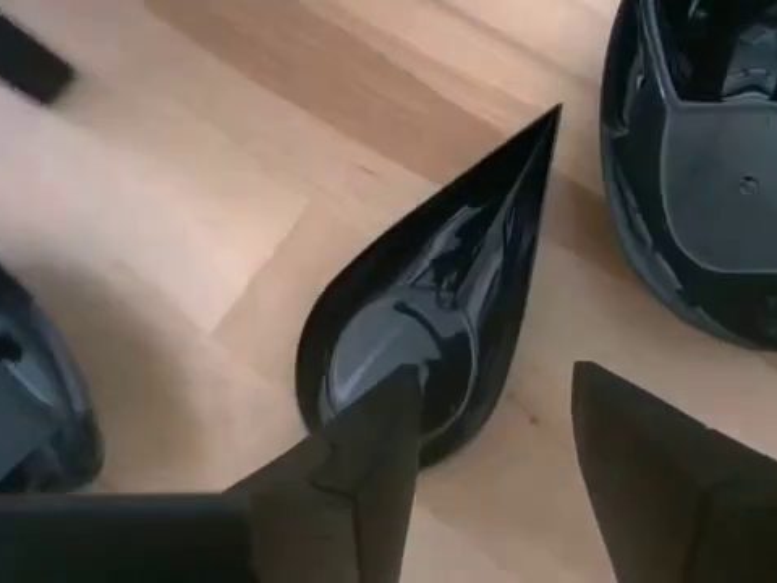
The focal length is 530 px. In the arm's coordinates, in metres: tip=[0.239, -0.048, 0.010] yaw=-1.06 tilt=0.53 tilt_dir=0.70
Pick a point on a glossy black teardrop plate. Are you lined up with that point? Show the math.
Glossy black teardrop plate: at (420, 306)
Spot straight below the gripper: (502, 383)
Offset right in the image ≈ -0.019 m
Offset up in the image ≈ 0.017 m
Image right, in the arm's axes = (cos(yaw), sin(yaw)) = (cos(-1.06), sin(-1.06)) = (0.489, -0.872)
Image up, in the arm's axes = (-sin(yaw), cos(yaw)) = (0.872, 0.489)
Move = offset right * image right + offset up * image up = -0.019 * (0.489, -0.872) + 0.017 * (0.872, 0.489) = (0.006, 0.025) m
Target = tip + move = (0.239, -0.048) + (0.006, 0.025) = (0.245, -0.023) m
Distance to move = sqrt(0.006^2 + 0.025^2) = 0.026 m
Lined up (within 0.02 m)? 0.026 >= 0.02, so no
